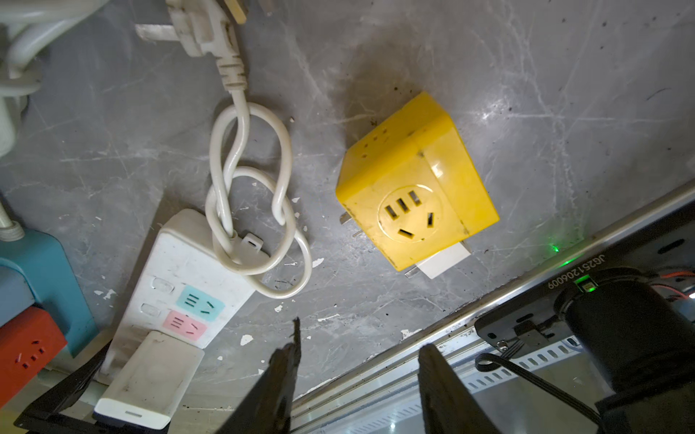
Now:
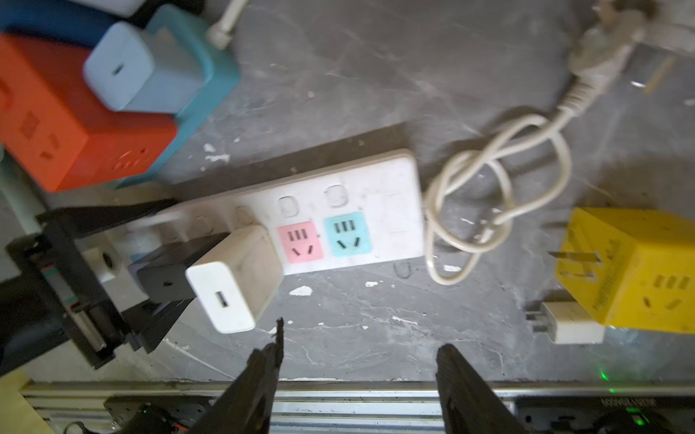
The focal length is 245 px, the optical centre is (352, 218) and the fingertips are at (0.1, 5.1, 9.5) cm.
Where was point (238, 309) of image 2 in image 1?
[148, 414]
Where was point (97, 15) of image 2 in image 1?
out of view
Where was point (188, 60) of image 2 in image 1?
out of view
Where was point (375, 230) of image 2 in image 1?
[210, 290]
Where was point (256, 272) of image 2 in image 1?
[154, 375]
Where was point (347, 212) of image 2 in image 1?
[181, 291]
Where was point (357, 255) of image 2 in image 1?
[220, 312]
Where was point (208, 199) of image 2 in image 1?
[116, 332]
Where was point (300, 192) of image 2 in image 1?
[143, 298]
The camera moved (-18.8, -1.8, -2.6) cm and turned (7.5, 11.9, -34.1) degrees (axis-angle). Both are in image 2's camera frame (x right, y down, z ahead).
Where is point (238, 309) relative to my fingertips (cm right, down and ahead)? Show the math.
Same point in image 1: (148, 414)
Lens distortion: small
Without the rotation = (148, 414) rotated by (-7.5, -11.9, 34.1) degrees = (-119, 305)
Shift in x = -119 - 238 = -357 px
Pixels from centre = -119 - 352 = -471 px
Depth = (focal length * move right - pixels from centre * move ahead) / shift = (245 * (-18.8) - (-471) * (-2.6)) / (-357) = (-4606 - 1224.6) / (-357) = -5830.6 / (-357) = 16.3 cm
Right of the camera: about -7.7 cm
Down from the camera: about 5.7 cm
Offset = (right, down, depth) - fingertips = (-7.7, 5.7, 16.3) - (0.1, 5.1, 9.5) = (-7.8, 0.6, 6.8) cm
Would the fingertips close on that exact spot? no
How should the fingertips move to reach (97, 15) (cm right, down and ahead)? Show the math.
Same point in image 1: out of view, so can't triangulate
Depth: about 15.2 cm
Right of the camera: about -15.9 cm
Down from the camera: about -11.8 cm
Offset = (right, down, depth) - fingertips = (-15.9, -11.8, 15.2) - (0.1, 5.1, 9.5) = (-16.0, -16.9, 5.7) cm
Would the fingertips close on that exact spot? no
